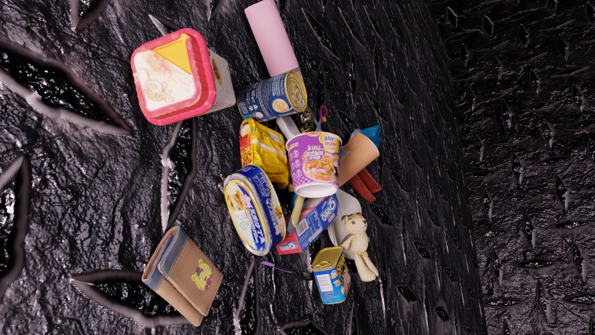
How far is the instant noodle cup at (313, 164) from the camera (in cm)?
80.4
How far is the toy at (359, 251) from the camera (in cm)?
97.2
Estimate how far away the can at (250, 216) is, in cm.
71.0
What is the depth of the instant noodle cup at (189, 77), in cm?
61.8
